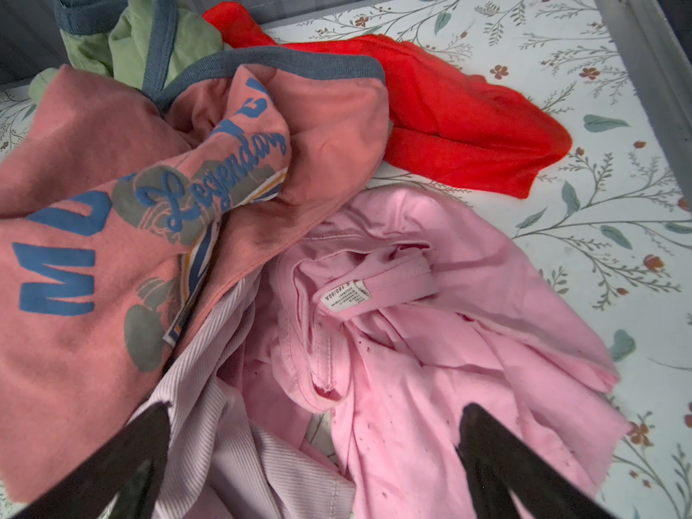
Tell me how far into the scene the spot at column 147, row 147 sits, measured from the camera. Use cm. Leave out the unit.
14.3

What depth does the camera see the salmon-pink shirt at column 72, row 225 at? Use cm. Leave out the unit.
10.4

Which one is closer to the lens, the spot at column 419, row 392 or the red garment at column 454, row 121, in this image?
spot at column 419, row 392

